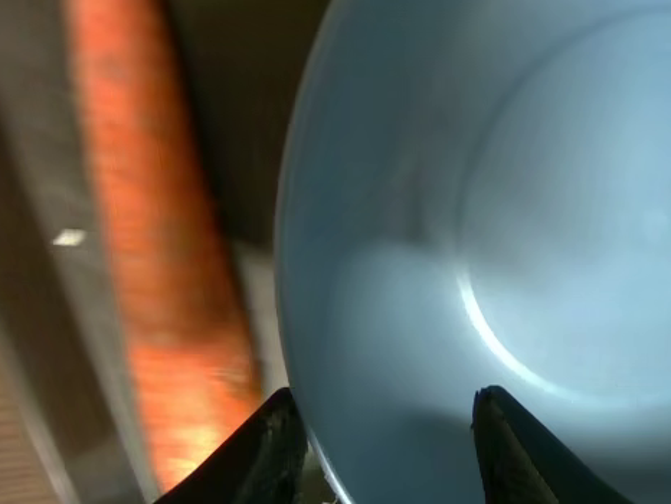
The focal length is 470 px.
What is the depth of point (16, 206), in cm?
11.6
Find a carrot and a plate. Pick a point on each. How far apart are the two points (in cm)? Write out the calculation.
Carrot: at (180, 310), depth ~ 10.1 cm
Plate: at (568, 143), depth ~ 11.6 cm
Gap across the image ~ 9.8 cm
Depth gap = 11.6 - 10.1 = 1.5 cm
Total distance = sqrt(gap across the image**2 + depth gap**2) = sqrt(9.8**2 + 1.5**2) = 9.9 cm
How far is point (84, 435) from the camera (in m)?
0.134
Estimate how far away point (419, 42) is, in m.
0.099
